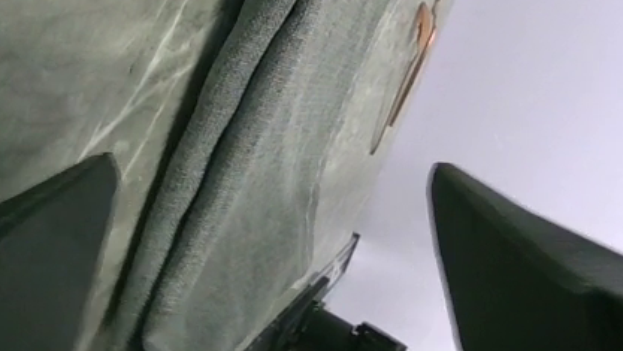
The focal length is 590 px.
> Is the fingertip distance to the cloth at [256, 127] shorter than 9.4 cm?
yes
